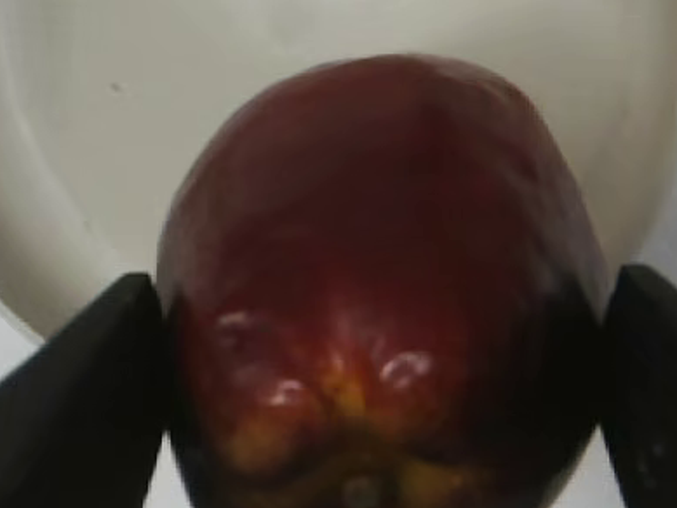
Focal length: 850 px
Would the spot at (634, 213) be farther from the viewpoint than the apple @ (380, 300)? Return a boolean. True
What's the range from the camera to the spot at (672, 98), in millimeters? Depth: 202 mm.
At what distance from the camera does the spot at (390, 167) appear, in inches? Somewhere near 4.2 in.
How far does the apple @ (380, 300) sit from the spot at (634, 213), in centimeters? 13.7 cm or so.
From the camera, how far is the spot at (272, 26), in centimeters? Maybe 22.5 cm.
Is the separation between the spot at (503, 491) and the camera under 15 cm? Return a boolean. True
